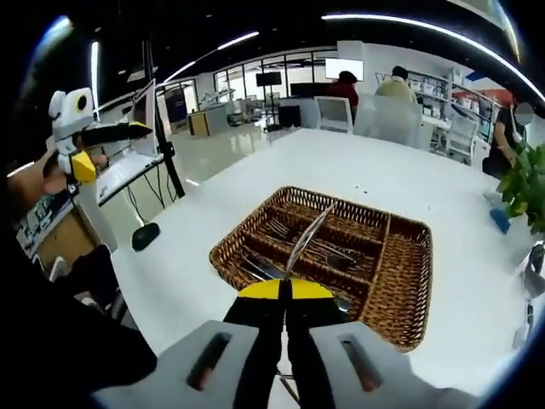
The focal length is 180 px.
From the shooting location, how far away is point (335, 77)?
7.669 feet

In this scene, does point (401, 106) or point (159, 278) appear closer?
point (159, 278)

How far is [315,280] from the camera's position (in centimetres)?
27.2

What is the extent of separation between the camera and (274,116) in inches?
181.60

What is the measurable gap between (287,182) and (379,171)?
13.06 inches

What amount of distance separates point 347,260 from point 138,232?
1.665 ft

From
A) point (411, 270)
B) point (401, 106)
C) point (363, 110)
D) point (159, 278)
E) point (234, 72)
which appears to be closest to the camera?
point (411, 270)

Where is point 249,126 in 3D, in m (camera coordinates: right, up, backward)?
(-1.043, 2.218, -5.207)

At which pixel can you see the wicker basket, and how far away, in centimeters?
[401,290], 22.5 centimeters

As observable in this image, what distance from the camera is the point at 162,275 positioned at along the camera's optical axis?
0.955 ft

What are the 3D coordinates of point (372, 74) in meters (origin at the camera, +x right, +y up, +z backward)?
(2.533, 3.478, -3.703)

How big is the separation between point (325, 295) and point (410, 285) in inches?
10.47

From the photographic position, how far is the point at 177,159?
11.488 feet

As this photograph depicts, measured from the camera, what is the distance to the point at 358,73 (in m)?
2.184

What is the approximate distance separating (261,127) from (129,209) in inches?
157.52

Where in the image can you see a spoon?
(308, 239)

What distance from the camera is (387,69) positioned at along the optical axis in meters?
3.345

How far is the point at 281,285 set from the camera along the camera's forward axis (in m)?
0.100

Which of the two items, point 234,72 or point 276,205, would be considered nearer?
point 276,205
